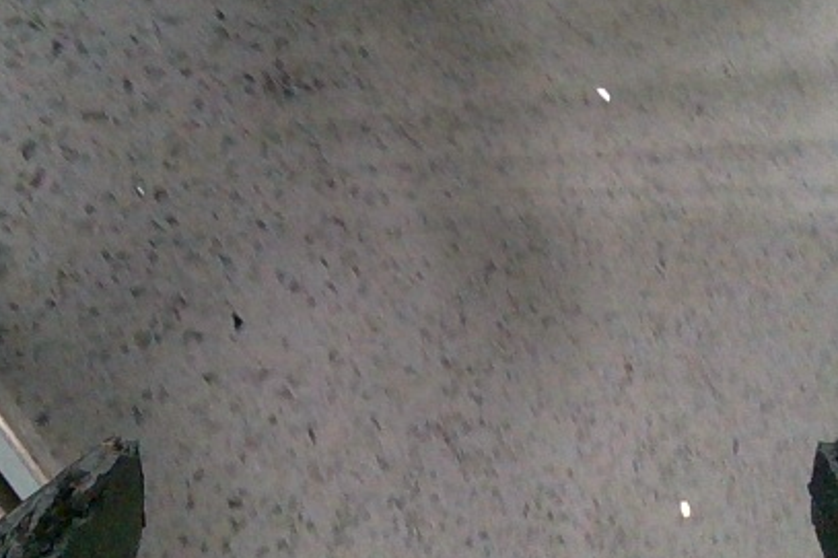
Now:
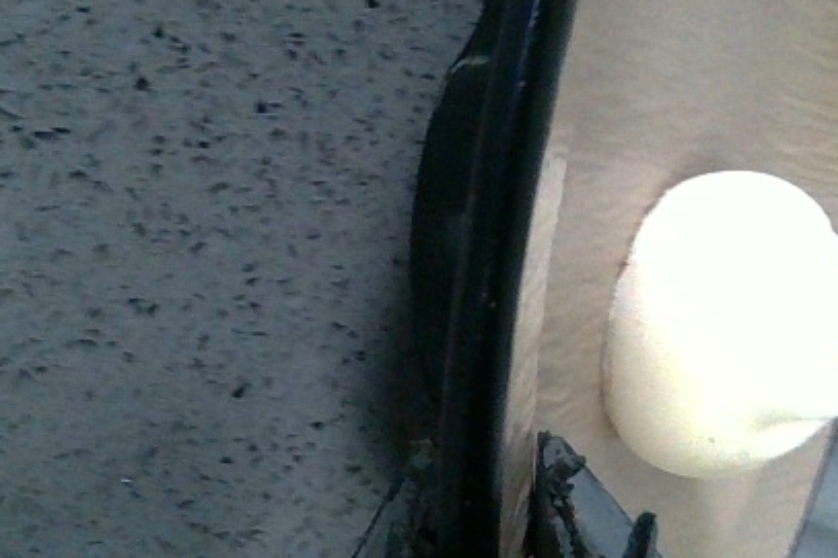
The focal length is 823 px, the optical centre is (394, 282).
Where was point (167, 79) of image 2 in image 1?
out of view
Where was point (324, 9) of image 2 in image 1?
out of view
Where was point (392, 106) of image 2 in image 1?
out of view
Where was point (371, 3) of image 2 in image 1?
out of view
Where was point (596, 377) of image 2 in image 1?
out of view
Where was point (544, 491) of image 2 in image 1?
on the gripper
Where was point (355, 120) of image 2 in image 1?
out of view
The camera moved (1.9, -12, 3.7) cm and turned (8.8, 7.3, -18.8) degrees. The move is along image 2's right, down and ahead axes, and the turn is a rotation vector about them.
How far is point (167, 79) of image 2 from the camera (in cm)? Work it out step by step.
In image 1: out of view, so can't triangulate
Estimated depth ≈ 11.3 cm
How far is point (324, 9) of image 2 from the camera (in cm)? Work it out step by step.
In image 1: out of view, so can't triangulate
Estimated depth ≈ 12.9 cm
